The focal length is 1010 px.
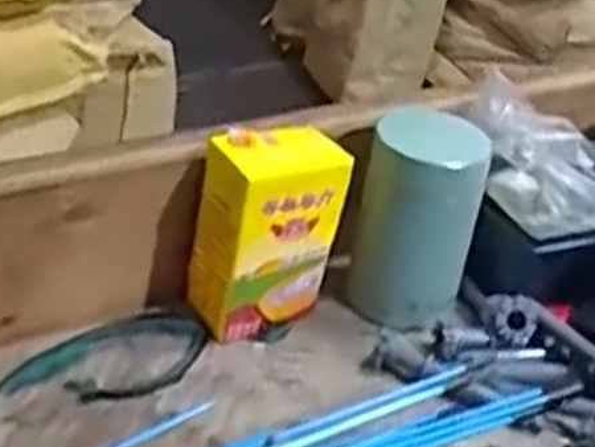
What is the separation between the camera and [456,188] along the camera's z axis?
0.542 meters

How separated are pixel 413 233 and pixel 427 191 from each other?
25mm

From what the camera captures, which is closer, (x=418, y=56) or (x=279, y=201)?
(x=279, y=201)

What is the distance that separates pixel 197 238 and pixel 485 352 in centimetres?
16.8

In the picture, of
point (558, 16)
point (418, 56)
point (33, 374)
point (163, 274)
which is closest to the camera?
point (33, 374)

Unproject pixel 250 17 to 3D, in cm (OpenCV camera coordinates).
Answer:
(-11.3, -49.6, 244.2)

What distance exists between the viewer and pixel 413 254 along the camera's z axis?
55.3 cm

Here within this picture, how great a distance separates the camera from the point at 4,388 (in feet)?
1.620

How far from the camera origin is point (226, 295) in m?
0.524

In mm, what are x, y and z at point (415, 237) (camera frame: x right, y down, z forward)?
(64, 8, 549)

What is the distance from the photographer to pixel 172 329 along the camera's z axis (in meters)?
0.551

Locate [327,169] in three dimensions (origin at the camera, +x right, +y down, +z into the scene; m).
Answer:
(0.015, -0.027, 0.512)

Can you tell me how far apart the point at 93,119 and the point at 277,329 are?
113.5 centimetres

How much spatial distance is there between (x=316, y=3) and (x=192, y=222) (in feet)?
6.014

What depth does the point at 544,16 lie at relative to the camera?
2047 millimetres

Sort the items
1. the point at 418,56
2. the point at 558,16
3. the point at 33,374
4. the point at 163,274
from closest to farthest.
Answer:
the point at 33,374 → the point at 163,274 → the point at 558,16 → the point at 418,56

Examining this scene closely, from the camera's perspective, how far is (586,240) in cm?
56.6

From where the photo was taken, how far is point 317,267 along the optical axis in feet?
1.788

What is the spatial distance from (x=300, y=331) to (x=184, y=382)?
0.077 meters

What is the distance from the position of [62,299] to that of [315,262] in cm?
13.2

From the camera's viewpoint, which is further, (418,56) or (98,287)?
(418,56)

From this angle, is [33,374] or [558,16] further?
[558,16]

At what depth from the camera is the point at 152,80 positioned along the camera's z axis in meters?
1.709
